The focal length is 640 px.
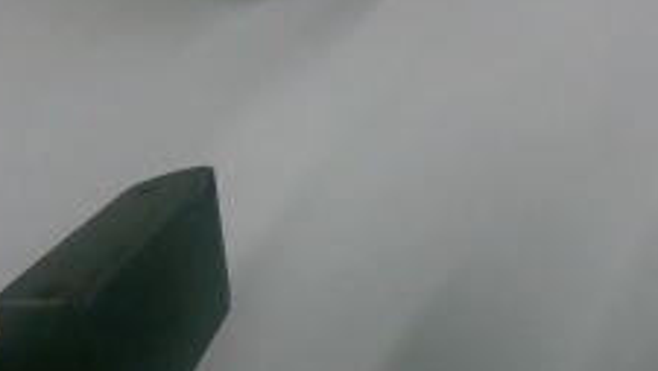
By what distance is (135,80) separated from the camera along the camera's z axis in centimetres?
19.5

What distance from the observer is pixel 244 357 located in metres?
0.13

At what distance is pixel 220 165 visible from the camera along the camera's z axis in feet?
0.55

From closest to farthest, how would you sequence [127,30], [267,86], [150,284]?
[150,284], [267,86], [127,30]

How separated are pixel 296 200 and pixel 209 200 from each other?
5.2 centimetres

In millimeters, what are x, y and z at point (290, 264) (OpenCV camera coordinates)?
(-8, 18, 144)

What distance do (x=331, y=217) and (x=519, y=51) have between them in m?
0.07

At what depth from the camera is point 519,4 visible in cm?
17.1

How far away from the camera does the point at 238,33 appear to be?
7.69 inches

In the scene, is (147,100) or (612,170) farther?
(147,100)

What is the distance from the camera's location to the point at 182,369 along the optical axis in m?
0.09

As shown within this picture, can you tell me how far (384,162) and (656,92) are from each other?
2.65 inches

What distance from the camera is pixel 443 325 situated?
125mm

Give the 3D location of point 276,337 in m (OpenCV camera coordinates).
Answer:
(-0.011, 0.032, 0.135)

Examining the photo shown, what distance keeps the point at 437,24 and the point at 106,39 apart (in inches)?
4.03

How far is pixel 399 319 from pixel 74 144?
10.8 centimetres

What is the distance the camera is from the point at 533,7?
16.9cm

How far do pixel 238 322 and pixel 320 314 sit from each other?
0.02 meters

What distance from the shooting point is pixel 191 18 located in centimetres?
20.5

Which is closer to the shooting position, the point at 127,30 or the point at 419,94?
the point at 419,94

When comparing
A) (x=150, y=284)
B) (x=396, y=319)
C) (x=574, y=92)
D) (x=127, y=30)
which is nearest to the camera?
(x=150, y=284)

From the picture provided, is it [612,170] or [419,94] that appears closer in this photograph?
[612,170]

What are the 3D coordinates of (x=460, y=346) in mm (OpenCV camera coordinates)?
(26, 32, 122)
